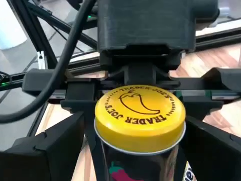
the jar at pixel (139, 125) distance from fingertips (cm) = 3.6
